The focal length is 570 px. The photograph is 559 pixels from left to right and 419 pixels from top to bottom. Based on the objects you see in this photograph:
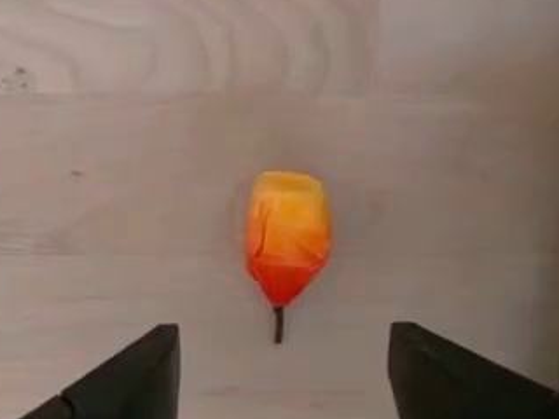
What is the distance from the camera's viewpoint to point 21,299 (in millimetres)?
163

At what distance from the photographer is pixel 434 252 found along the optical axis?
0.169 m

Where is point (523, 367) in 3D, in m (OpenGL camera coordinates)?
(0.075, -0.049, -0.178)

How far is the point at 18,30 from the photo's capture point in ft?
0.491

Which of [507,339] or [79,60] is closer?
[79,60]

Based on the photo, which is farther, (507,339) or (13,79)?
(507,339)

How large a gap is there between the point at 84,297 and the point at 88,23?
78mm

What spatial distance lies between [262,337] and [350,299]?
2.9 centimetres

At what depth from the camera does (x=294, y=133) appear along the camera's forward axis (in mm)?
160

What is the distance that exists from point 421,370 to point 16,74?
130mm

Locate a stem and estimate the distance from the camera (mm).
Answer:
(278, 327), 169 mm

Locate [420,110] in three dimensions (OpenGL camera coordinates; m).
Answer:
(0.038, 0.027, -0.161)

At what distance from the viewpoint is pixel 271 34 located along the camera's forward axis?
155 mm

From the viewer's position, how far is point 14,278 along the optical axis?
0.162 m

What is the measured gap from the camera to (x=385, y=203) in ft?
0.543

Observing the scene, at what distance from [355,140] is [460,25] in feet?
0.132

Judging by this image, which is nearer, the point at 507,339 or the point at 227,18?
the point at 227,18

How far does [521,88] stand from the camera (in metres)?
0.162
